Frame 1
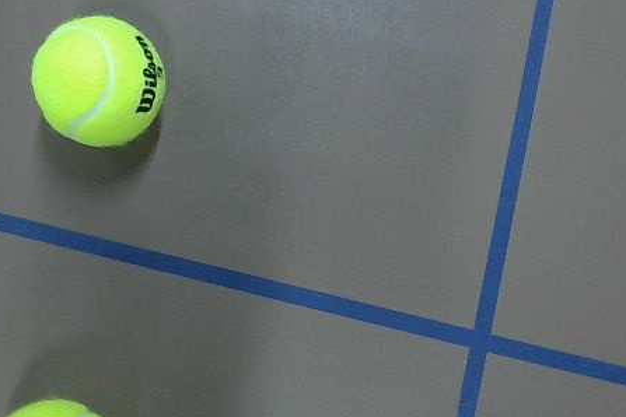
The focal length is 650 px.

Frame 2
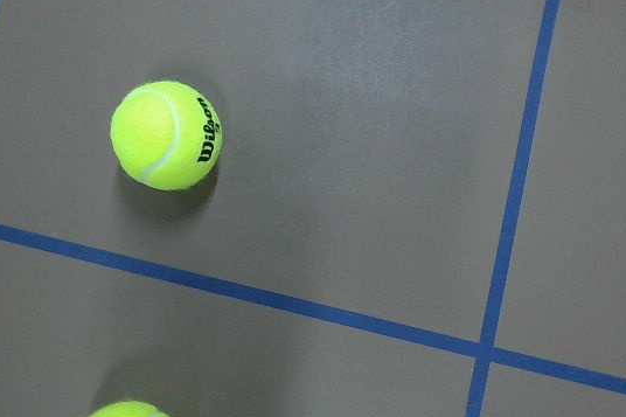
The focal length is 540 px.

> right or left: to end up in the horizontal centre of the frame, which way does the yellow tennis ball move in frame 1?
right
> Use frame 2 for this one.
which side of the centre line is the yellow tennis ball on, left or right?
left
